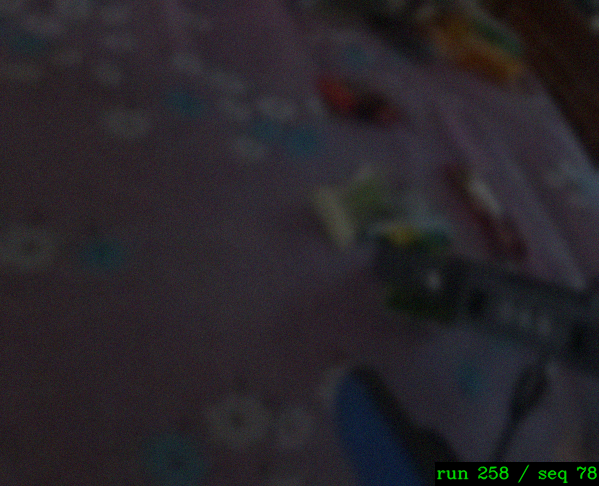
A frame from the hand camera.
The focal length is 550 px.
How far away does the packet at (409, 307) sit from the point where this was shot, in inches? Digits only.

10.8

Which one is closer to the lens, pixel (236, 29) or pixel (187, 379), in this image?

pixel (187, 379)

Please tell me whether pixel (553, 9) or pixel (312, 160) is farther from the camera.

pixel (553, 9)

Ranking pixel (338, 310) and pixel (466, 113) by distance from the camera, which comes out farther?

pixel (466, 113)

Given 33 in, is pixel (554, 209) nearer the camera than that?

yep

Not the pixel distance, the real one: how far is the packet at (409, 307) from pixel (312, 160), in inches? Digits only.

4.1

